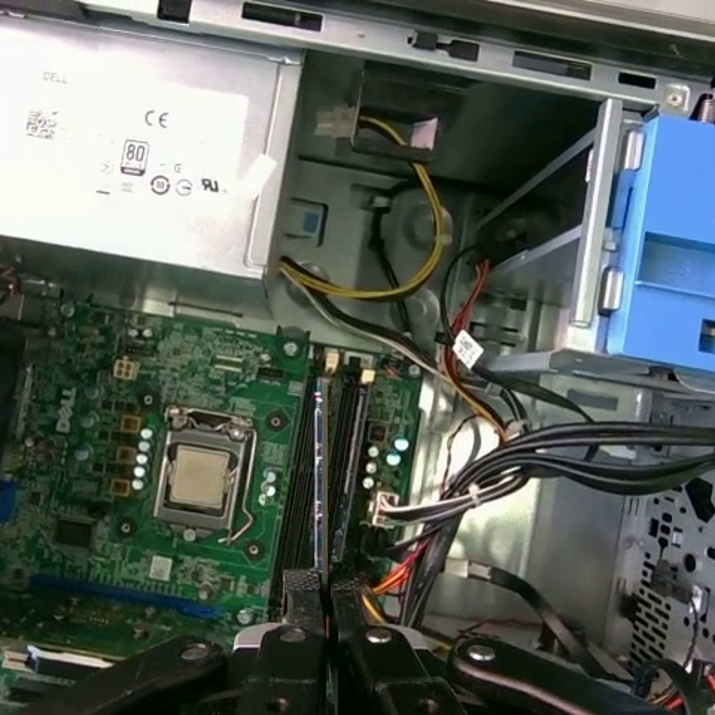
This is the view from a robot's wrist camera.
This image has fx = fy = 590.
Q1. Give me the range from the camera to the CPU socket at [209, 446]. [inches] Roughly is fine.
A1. 13 in

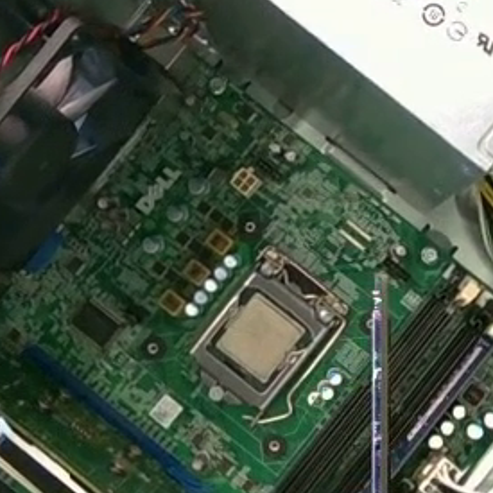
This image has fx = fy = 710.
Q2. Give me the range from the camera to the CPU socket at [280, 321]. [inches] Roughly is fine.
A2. 13 in

